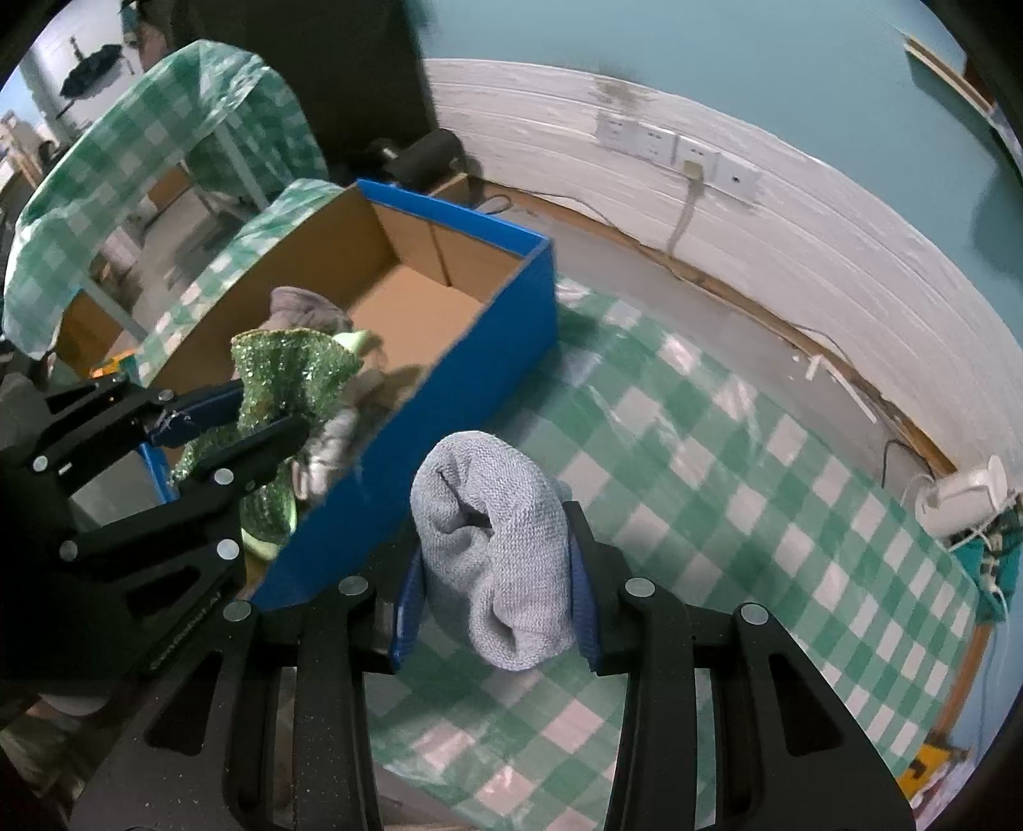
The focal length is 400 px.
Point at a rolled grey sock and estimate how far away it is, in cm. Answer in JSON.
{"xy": [504, 537], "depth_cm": 8.8}
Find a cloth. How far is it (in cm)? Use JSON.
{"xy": [288, 378], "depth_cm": 13.8}
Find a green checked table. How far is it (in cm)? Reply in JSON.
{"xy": [767, 511], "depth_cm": 24.7}
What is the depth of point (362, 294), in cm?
39.1
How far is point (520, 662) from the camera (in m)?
0.088
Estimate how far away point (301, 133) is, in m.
0.467
